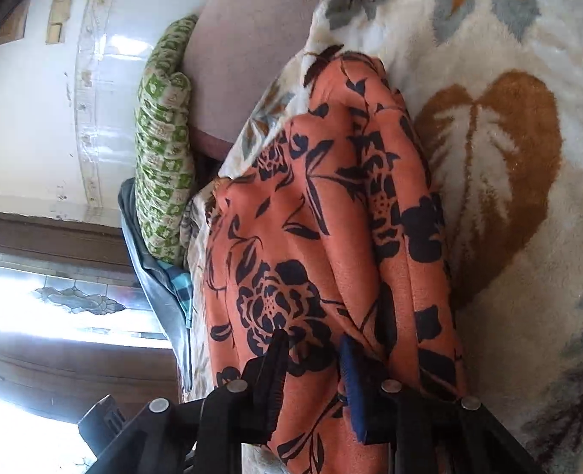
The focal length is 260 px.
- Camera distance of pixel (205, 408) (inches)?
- 2.6 inches.
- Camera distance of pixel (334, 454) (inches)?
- 3.6 inches.
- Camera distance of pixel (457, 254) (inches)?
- 4.4 inches.
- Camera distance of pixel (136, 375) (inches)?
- 37.0 inches.
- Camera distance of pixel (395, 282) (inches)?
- 3.9 inches.
